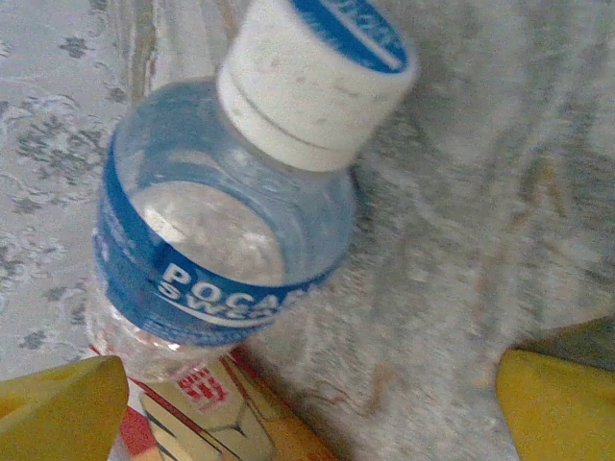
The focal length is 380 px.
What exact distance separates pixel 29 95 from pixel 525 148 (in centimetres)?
24.9

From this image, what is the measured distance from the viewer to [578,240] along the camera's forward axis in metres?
0.075

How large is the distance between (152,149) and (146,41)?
138mm

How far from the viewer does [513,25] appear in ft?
0.238

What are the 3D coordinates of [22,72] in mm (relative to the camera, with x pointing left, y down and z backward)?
(158, -88, -205)

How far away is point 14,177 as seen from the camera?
8.44 inches

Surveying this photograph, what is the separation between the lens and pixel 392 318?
117 mm

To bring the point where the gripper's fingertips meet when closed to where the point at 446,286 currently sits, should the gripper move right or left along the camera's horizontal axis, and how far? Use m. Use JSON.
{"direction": "right", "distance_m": 0.036}

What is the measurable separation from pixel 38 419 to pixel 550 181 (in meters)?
0.106

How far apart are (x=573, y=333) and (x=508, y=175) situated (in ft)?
0.122

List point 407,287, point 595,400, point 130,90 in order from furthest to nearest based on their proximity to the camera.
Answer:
point 130,90, point 407,287, point 595,400

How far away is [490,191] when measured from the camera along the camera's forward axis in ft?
0.277

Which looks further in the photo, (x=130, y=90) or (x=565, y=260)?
(x=130, y=90)

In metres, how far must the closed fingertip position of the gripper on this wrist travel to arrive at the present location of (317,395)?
0.077

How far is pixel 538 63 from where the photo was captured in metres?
0.071

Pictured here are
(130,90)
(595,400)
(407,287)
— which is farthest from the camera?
(130,90)

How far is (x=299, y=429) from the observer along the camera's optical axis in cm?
16.8

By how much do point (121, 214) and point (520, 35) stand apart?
0.285 ft

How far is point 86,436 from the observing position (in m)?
0.078

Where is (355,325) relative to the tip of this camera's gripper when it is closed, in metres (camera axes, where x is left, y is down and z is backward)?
(-0.015, -0.003, -0.037)

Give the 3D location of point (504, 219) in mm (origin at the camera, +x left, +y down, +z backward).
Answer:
(-44, -3, -84)

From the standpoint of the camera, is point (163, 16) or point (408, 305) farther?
point (163, 16)

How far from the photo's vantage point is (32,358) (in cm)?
24.3

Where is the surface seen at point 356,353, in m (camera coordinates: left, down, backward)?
(-0.017, 0.044, -0.134)

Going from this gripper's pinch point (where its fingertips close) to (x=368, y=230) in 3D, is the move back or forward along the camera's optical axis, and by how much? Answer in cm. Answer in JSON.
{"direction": "forward", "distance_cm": 2.1}

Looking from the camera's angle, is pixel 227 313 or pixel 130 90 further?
pixel 130 90
